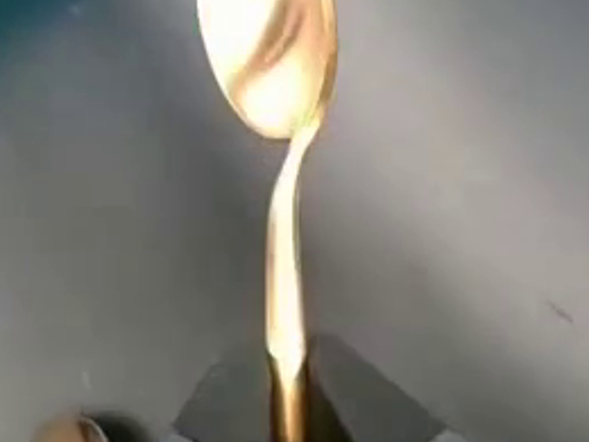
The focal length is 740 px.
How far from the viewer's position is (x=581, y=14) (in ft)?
0.949

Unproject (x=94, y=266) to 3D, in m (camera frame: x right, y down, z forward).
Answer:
(-0.089, 0.020, 0.319)

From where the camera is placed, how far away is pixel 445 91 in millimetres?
296

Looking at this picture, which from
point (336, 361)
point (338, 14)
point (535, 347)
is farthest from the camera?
point (338, 14)

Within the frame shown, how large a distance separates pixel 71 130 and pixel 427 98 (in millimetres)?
159

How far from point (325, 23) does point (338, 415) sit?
6.8 centimetres

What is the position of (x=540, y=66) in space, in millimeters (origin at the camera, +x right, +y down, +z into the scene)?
(90, -57, 289)

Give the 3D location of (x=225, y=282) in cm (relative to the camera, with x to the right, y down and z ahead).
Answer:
(-2.9, 2.5, 30.2)

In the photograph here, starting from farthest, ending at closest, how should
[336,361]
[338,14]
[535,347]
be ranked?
[338,14], [535,347], [336,361]

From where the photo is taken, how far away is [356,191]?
296mm

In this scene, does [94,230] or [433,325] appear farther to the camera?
[94,230]

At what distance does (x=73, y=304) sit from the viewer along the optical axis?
0.317 m

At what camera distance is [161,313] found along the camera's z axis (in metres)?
0.306

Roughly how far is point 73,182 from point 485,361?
19.1 centimetres

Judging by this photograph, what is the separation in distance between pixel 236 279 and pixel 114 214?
6.5 centimetres

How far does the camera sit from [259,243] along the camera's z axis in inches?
11.87

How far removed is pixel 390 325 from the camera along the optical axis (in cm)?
28.2

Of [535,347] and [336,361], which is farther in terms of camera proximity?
[535,347]

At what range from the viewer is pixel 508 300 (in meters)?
0.274

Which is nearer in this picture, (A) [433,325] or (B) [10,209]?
(A) [433,325]

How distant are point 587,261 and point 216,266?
0.138 meters

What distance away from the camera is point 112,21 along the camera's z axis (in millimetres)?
343

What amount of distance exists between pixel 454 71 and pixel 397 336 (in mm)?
104
